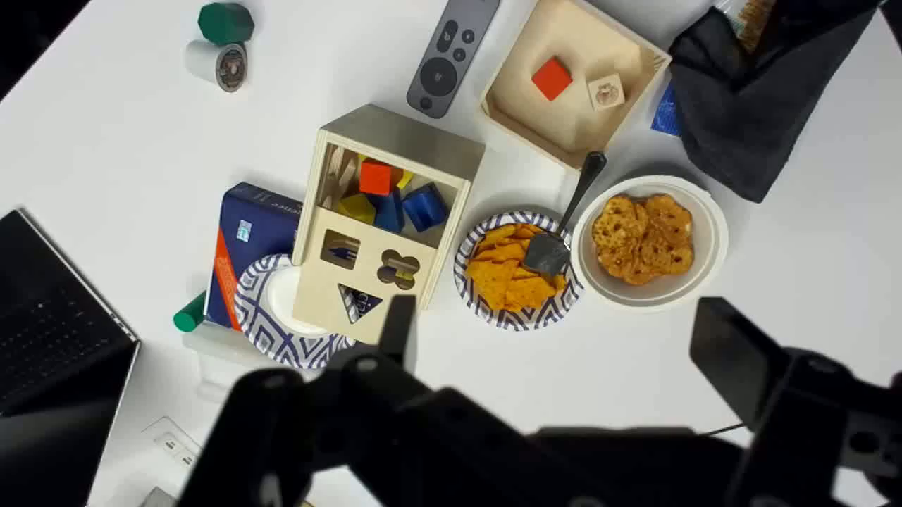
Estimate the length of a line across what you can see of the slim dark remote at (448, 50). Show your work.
Physical span: about 4.7 cm
Opposite edges: (429, 41), (471, 61)
Span in pixels = sqrt((471 - 429)^2 + (61 - 41)^2) = 47 px
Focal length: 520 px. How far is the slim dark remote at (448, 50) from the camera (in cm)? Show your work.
Depth = focal length * physical span / span in pixels = 520 * 4.7 / 47 = 52.0 cm
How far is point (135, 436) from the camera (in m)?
0.856
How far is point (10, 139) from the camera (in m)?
0.653
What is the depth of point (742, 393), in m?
0.132
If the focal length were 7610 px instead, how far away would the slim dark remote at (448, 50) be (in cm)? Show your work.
Depth = focal length * physical span / span in pixels = 7610 * 4.7 / 47 = 761.0 cm
